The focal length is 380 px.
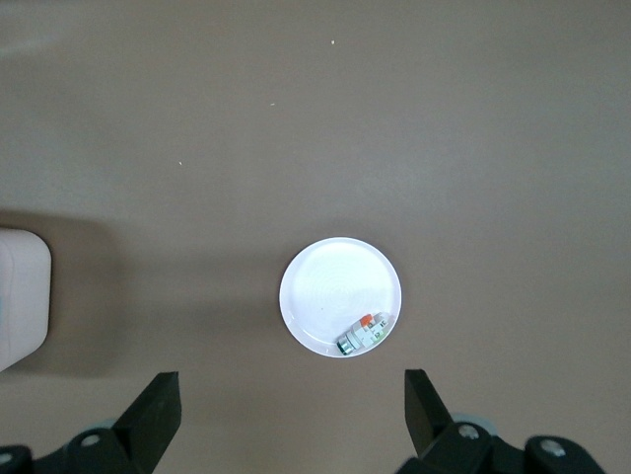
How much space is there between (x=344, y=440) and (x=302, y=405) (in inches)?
3.54

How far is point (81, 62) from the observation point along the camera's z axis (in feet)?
1.892

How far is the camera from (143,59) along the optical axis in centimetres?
57.5

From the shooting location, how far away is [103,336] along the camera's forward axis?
23.80 inches

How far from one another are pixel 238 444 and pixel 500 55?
0.730 m

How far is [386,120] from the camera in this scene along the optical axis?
0.576 m

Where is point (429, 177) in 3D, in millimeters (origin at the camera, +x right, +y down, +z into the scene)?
(170, -93, 580)

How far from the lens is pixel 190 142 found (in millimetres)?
582

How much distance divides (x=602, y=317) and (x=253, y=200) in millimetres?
573

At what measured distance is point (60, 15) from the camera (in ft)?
1.879

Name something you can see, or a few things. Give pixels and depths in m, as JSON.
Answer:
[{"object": "white plate", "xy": [325, 286], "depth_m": 0.590}]

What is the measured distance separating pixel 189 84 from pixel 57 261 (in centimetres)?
34.7

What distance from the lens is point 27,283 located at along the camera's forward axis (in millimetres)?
527

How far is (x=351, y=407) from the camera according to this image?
0.605 meters

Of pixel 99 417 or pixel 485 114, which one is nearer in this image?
pixel 485 114

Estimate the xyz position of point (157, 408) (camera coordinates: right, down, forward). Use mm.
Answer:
(-54, 57, 128)
